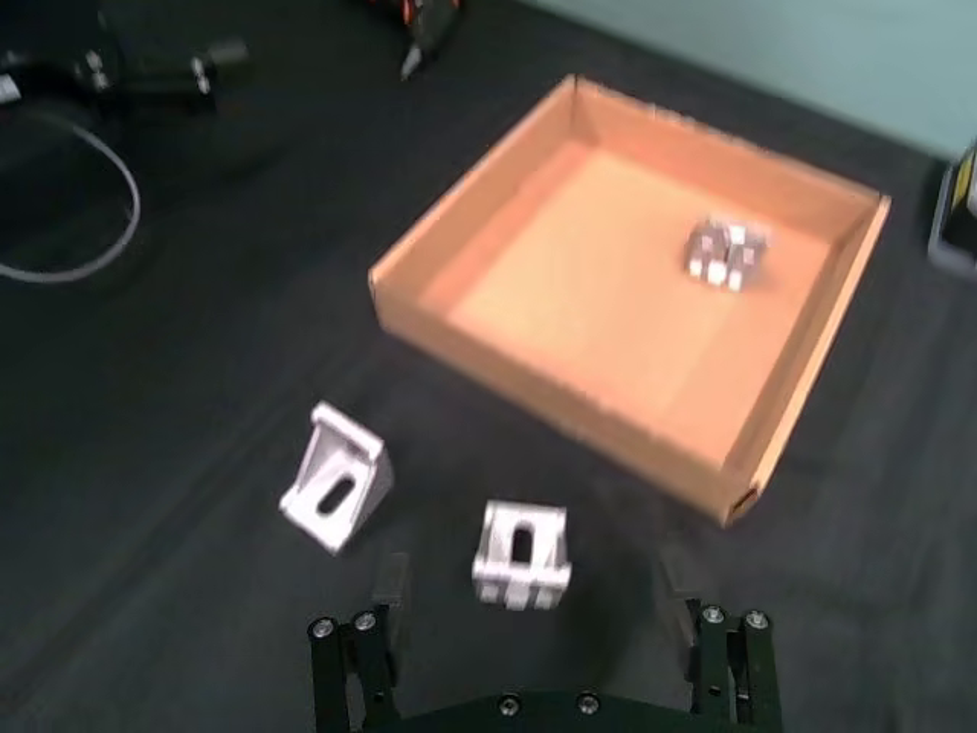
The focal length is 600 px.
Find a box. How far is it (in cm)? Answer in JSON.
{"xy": [541, 281], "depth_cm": 34.0}
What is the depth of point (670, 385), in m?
0.305
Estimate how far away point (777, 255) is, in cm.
35.5
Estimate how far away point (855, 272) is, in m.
0.298
